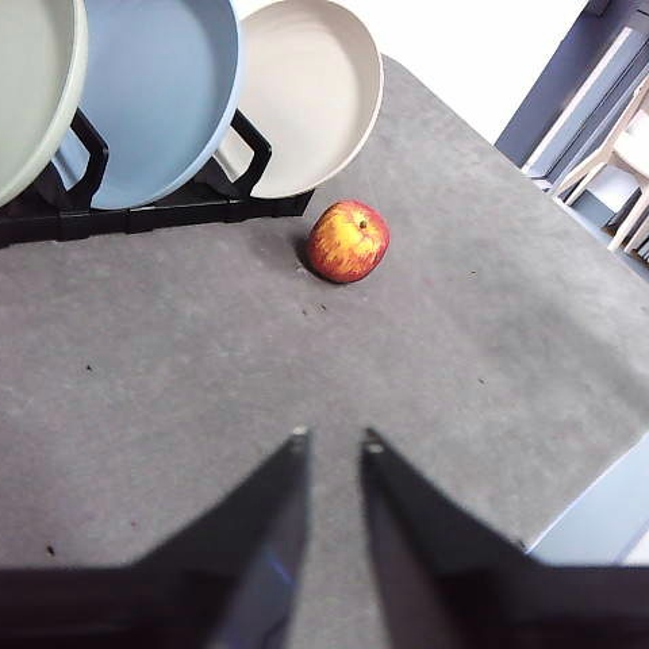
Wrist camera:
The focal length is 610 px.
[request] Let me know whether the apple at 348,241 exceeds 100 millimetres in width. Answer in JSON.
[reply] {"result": false}
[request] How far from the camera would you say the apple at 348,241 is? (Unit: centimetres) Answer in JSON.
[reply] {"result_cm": 54.5}
